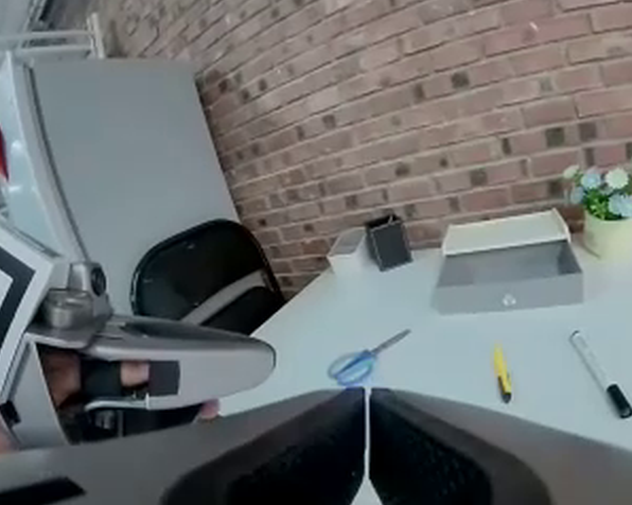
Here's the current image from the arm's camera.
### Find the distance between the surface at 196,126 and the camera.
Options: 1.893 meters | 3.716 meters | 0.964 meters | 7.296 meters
0.964 meters

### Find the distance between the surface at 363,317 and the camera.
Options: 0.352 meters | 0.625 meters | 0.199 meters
0.625 meters

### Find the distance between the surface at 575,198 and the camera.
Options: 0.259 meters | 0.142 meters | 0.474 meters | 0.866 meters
0.474 meters

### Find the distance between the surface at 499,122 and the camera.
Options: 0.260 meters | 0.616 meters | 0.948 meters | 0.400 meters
0.616 meters

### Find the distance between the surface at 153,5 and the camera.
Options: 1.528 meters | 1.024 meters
1.024 meters

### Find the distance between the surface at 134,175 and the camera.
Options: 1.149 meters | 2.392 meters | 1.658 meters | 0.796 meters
0.796 meters

